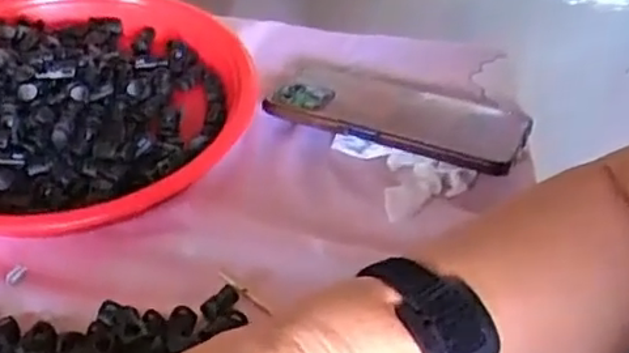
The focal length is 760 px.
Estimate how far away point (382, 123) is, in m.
0.50
